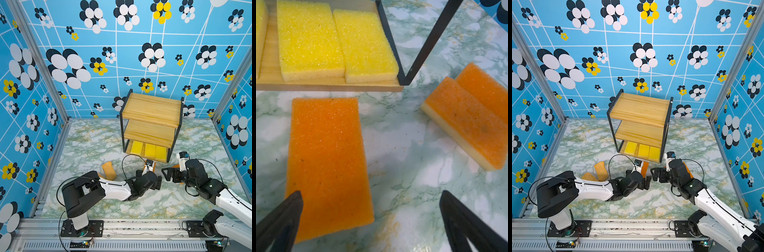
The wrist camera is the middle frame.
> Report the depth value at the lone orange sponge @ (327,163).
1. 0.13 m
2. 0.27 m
1. 0.13 m
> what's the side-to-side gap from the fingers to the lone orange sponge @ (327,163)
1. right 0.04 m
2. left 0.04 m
2. left 0.04 m
